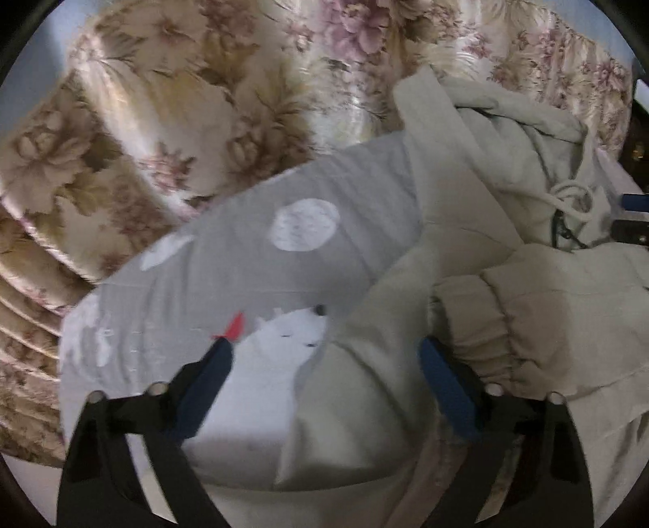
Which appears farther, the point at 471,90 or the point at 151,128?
the point at 471,90

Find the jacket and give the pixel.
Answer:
[568,309]

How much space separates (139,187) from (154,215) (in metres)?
0.06

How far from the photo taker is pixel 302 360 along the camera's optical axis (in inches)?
6.08

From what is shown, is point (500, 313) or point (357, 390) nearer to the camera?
point (500, 313)

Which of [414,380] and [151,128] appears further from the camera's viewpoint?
[151,128]

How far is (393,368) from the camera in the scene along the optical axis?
4.64 inches

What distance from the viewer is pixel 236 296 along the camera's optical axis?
7.34 inches

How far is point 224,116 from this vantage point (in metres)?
0.22

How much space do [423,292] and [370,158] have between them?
0.530 ft

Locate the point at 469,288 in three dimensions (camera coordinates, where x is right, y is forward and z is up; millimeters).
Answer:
(64, 97, -9)

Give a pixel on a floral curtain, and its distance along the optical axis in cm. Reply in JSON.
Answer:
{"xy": [203, 102], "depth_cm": 18.7}

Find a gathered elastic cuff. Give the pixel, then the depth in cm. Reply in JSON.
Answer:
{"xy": [487, 337], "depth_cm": 8.3}

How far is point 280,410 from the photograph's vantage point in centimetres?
14.0

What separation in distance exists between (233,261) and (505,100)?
1.219ft

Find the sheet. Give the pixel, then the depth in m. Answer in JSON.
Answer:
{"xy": [243, 276], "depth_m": 0.194}

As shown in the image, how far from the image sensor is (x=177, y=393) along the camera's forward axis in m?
0.06

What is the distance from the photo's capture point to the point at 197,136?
19.8 cm

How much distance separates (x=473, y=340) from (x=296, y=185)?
0.20 metres

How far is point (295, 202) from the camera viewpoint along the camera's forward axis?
0.22m

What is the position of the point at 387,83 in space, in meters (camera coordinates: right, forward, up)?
(0.085, 0.261, 0.246)
